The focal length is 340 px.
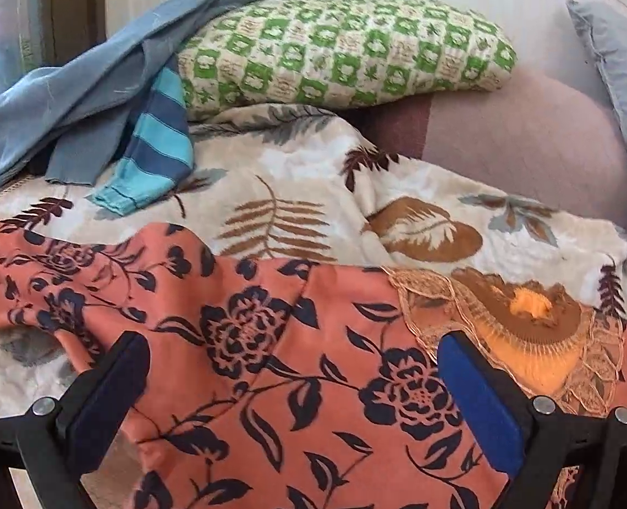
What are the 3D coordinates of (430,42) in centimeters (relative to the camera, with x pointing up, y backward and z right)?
(28.9, -38.1, 16.8)

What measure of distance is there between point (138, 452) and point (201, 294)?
120 mm

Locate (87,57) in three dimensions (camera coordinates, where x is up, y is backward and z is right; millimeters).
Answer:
(256, -312, -294)

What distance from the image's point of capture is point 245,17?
1.370ft

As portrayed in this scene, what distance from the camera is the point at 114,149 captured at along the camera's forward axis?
0.373m

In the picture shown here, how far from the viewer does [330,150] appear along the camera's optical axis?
0.417 meters

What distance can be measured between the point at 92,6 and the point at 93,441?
114.5cm

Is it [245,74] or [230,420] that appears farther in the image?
[245,74]

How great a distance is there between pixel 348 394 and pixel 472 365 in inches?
4.79

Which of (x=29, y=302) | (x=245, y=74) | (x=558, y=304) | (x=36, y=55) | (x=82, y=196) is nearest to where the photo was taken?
(x=29, y=302)

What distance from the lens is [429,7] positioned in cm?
39.8

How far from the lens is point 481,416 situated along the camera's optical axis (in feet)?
0.261

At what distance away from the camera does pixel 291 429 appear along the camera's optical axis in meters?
0.173

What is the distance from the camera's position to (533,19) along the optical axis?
1.724ft

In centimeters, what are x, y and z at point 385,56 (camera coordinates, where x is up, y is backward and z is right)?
(26.5, -39.3, 10.1)

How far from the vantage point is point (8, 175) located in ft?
1.042

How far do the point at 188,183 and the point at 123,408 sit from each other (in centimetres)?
31.5

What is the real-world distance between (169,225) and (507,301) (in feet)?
0.961

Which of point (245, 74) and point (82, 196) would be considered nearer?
point (82, 196)

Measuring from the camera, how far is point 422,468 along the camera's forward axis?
0.530 ft

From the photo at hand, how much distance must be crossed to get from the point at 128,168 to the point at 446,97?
0.469 m

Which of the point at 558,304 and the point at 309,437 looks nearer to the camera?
the point at 309,437

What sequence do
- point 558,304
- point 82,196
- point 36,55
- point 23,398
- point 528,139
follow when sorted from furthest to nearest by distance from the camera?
point 36,55, point 528,139, point 82,196, point 558,304, point 23,398
